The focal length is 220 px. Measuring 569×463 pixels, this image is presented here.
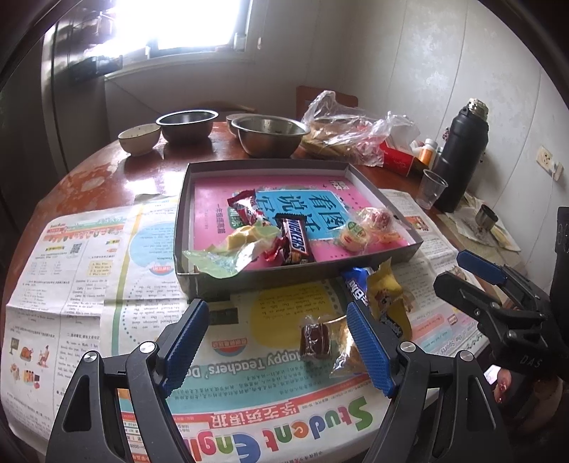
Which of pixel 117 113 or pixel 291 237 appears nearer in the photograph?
pixel 291 237

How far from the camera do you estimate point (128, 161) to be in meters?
0.394

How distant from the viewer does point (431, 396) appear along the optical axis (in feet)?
0.471

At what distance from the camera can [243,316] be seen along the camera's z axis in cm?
19.3

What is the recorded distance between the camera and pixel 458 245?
13.20 inches

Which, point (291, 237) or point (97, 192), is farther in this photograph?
point (97, 192)

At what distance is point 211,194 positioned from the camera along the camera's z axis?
30.6 cm

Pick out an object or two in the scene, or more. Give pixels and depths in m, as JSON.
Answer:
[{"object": "brown wrapped candy", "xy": [315, 341], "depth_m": 0.163}]

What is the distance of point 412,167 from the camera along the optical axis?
0.541m

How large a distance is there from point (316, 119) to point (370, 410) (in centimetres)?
52.3

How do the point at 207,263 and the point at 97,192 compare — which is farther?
the point at 97,192

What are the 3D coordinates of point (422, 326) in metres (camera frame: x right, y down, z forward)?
(0.167, 0.096, 0.206)

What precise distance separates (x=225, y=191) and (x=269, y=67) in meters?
1.215

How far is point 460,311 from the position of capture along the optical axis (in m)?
0.222

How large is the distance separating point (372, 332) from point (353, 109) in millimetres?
514

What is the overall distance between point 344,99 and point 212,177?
1.189 m

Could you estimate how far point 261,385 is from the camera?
0.495 ft

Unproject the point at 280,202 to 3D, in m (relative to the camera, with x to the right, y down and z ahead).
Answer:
(0.001, -0.061, 0.316)
